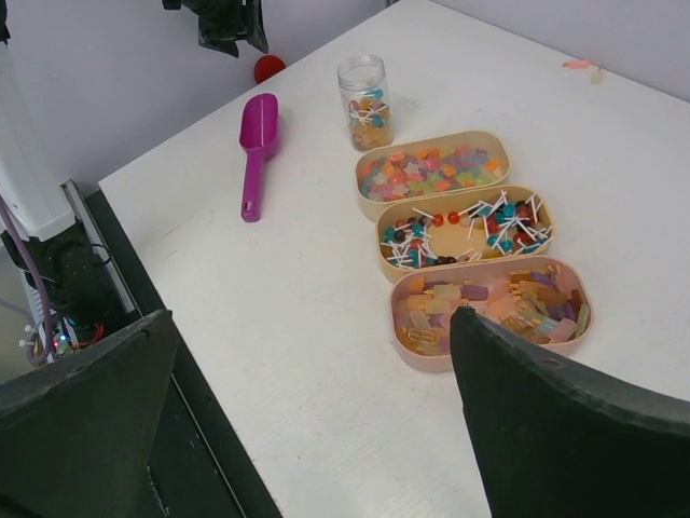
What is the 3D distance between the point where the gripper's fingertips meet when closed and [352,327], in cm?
38.3

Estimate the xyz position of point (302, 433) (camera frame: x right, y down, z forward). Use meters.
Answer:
(-0.044, 0.176, 0.467)

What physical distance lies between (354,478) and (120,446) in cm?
37.5

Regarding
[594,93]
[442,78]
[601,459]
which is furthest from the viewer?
[442,78]

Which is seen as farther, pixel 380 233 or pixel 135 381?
pixel 380 233

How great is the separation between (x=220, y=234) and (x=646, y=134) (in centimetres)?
57.5

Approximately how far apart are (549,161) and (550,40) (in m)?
0.258

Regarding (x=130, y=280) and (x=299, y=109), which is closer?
(x=130, y=280)

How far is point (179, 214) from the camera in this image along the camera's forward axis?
684 millimetres

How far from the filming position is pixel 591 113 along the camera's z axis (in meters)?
0.656

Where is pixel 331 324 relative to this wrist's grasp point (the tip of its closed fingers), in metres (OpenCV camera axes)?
(-0.006, 0.056, 0.385)

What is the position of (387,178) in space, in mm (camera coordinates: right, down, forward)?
(54, -104, 609)

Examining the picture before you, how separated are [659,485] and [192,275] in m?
0.602

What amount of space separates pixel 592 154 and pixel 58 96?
0.780 m

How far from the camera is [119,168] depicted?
0.829 meters

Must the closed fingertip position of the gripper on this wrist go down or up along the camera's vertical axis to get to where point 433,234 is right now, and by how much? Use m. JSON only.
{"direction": "up", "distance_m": 0.048}

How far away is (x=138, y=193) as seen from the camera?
73.0 centimetres

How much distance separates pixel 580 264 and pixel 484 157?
0.608ft

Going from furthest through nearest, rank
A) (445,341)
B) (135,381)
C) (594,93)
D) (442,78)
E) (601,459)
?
(442,78)
(594,93)
(445,341)
(135,381)
(601,459)

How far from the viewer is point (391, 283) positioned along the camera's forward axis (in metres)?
0.550

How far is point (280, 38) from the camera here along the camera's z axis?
0.883 m

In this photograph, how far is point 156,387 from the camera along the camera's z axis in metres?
0.127

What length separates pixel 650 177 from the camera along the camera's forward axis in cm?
57.8

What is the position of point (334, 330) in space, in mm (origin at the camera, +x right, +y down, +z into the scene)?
(-13, 82, 529)

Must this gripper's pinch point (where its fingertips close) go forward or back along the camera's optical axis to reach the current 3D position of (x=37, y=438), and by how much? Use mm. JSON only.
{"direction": "back", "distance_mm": 78}

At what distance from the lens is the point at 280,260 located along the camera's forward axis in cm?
60.1

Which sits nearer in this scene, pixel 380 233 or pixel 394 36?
pixel 380 233
